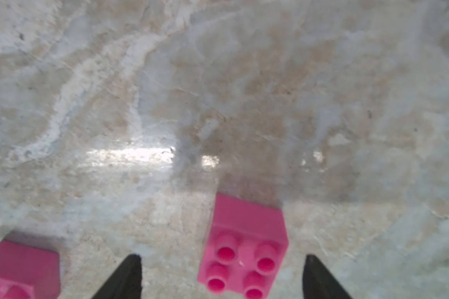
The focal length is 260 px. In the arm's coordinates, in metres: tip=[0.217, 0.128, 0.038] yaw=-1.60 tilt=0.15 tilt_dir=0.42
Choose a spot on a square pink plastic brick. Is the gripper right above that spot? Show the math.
Square pink plastic brick: pixel (246, 240)
Going straight down, the gripper lands at: (230, 255)
Gap right in the picture ≈ 0.006 m
Gap up in the picture ≈ 0.005 m
Picture right, in the arm's axes = (cos(yaw), sin(yaw)) = (cos(-1.60), sin(-1.60)) = (-0.029, -1.000)
Picture up, in the arm's axes = (-sin(yaw), cos(yaw)) = (1.000, -0.029)
Move = gap right × picture right + gap up × picture up = 0.006 × (-0.029, -1.000) + 0.005 × (1.000, -0.029) = (0.005, -0.006) m
Target = tip + move = (0.217, 0.128) + (0.005, -0.006) = (0.222, 0.122) m
Distance to move = √(0.005² + (-0.006)²) = 0.008 m
Lined up (within 0.02 m)? 0.008 < 0.02, so yes
